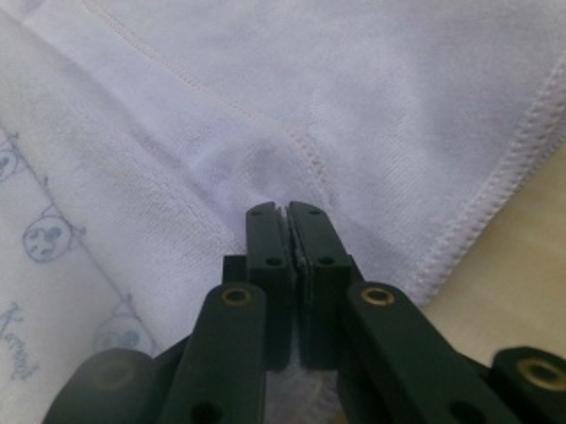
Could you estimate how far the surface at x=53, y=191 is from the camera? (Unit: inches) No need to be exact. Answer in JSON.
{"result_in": 6}
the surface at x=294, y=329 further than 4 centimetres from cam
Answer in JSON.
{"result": true}
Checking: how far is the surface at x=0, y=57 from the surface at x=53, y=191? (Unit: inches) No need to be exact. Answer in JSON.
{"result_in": 4}
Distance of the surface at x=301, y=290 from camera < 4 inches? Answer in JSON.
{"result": true}
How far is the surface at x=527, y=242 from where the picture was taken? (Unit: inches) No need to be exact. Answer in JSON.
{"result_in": 5}
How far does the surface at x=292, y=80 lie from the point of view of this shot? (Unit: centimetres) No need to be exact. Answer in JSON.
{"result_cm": 16}
